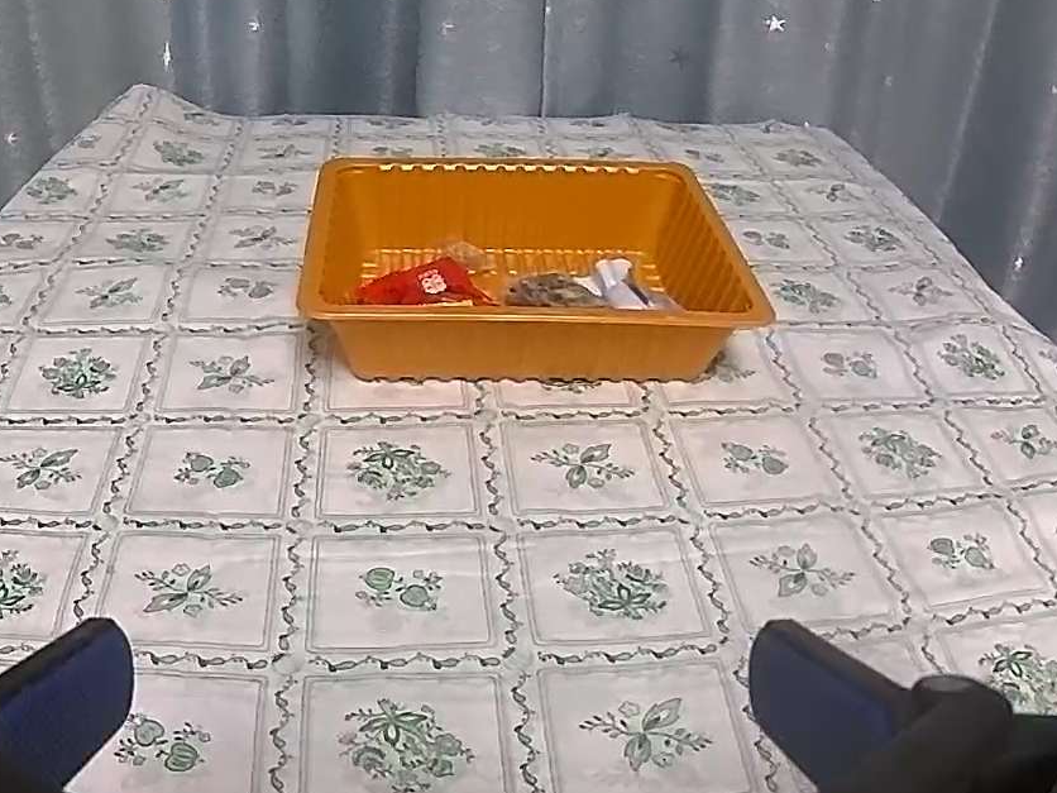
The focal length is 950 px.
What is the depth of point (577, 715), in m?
0.385
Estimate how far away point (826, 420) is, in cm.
54.9
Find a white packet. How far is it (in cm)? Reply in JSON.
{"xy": [626, 285], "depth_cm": 62.0}
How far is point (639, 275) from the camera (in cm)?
67.6
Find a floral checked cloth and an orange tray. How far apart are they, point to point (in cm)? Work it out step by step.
Floral checked cloth: pixel (417, 485), depth ≈ 50.2 cm
Orange tray: pixel (531, 354), depth ≈ 55.2 cm
Offset in the image plane ≈ 9.7 cm
Depth offset = 55.2 - 50.2 = 5.0 cm
Total distance = √(offset in the image plane² + depth offset²) = √(9.7² + 5.0²) = 10.9 cm
